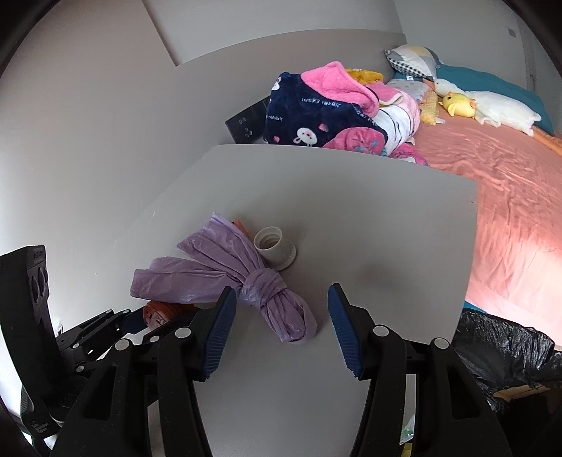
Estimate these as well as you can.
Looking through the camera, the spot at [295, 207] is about 0.221 m away.
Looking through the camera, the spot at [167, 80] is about 0.306 m away.
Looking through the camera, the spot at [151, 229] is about 0.311 m away.
